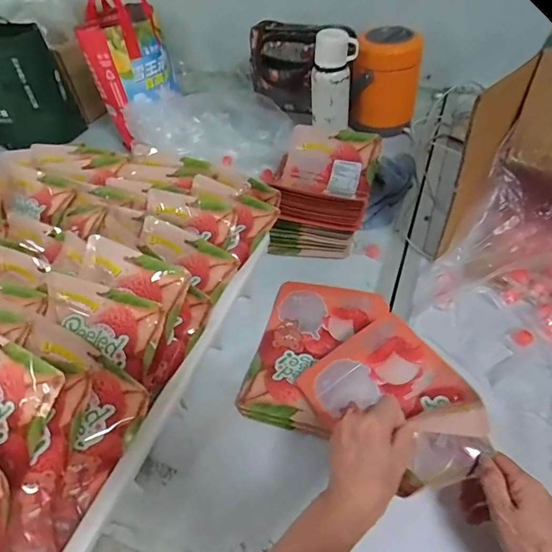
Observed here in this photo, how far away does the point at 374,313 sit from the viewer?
633mm

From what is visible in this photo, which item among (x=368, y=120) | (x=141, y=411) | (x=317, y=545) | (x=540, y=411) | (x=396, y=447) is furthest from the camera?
(x=368, y=120)

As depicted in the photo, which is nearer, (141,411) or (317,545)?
(317,545)

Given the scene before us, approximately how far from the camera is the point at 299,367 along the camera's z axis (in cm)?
57.9

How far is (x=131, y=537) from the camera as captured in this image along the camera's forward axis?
0.460 m

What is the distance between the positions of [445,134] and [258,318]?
2.278 feet

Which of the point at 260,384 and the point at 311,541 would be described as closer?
the point at 311,541

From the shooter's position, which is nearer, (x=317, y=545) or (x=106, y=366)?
(x=317, y=545)

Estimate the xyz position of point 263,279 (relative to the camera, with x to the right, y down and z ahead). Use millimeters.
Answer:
(-21, 6, 695)

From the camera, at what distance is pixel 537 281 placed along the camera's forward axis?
0.663m

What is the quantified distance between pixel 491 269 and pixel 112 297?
54.3 centimetres

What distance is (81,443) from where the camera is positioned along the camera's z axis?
1.425 ft

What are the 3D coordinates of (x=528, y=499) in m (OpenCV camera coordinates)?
(0.220, 0.194, 0.368)

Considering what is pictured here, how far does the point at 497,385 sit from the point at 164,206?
533 mm

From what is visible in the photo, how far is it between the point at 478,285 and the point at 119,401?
0.536 metres

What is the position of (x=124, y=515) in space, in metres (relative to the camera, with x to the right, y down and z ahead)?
(-0.169, 0.268, 0.472)

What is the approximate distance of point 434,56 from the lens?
117.1cm

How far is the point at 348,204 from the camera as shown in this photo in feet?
2.196

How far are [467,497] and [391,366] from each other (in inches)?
6.38

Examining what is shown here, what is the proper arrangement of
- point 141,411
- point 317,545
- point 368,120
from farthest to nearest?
point 368,120 → point 141,411 → point 317,545

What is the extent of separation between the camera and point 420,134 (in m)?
1.066

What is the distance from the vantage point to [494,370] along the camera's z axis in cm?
57.0

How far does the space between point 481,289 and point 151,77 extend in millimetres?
814
